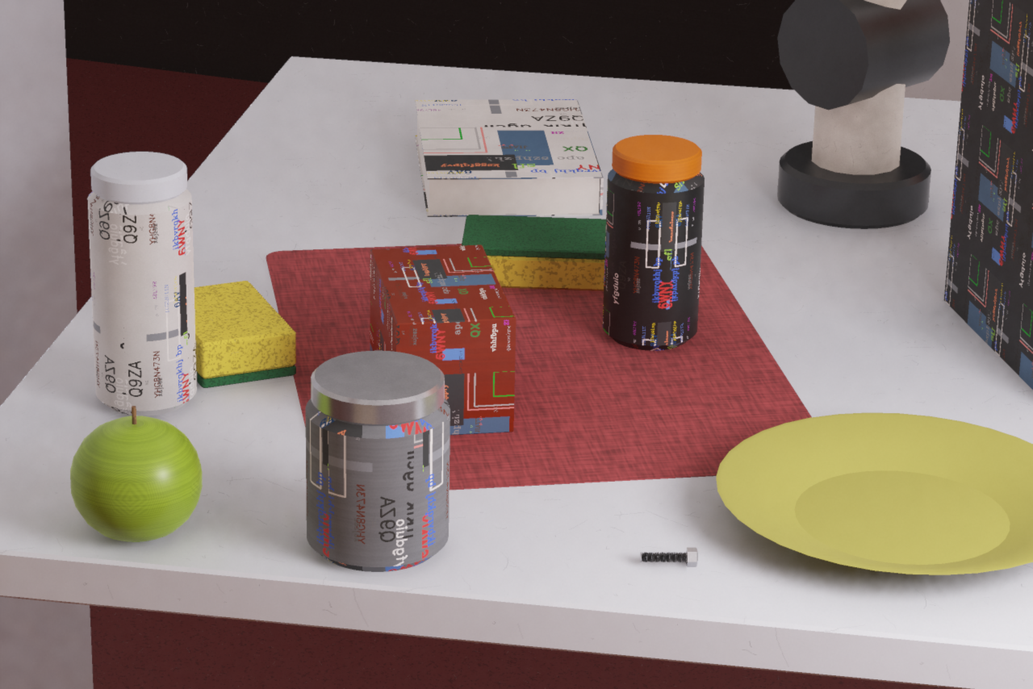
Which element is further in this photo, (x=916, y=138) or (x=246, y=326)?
(x=916, y=138)

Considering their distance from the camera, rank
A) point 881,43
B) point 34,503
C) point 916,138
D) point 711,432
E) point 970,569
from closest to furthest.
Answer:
1. point 970,569
2. point 34,503
3. point 711,432
4. point 881,43
5. point 916,138

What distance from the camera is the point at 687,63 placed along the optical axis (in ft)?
16.429

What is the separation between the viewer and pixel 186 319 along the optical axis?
1.699 meters

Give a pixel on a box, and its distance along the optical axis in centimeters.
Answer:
(449, 327), 166.5 centimeters

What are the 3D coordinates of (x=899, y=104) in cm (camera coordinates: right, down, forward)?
(27.9, -17.5, 204.5)

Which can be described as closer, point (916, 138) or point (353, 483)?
point (353, 483)

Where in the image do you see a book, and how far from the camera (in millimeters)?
(507, 158), 2084 millimeters

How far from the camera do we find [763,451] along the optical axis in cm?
163.9

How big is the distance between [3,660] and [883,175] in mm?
898

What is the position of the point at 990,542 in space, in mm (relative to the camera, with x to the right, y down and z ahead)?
(264, 110, 1564)

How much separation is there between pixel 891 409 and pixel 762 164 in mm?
471

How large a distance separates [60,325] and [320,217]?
0.543 metres

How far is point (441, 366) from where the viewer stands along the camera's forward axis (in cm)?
167.3

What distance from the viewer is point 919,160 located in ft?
6.830

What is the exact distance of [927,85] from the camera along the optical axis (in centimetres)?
327.2

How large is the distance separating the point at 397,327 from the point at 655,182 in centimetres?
21.7

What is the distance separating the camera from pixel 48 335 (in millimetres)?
2477

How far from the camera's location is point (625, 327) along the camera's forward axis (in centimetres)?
181.4
